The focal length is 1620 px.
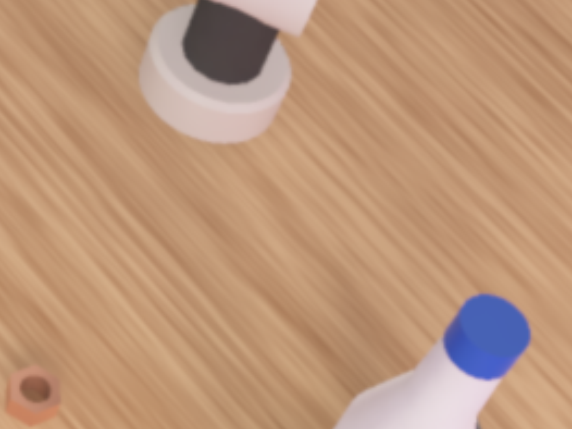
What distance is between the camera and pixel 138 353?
2.838ft

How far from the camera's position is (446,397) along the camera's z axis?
0.66 metres

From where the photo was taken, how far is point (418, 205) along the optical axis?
3.279 ft

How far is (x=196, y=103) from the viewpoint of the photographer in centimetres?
94.9

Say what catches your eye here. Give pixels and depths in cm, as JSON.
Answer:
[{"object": "nut", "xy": [42, 386], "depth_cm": 82.5}]

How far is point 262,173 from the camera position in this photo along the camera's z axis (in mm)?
975

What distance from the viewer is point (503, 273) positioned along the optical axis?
987 mm
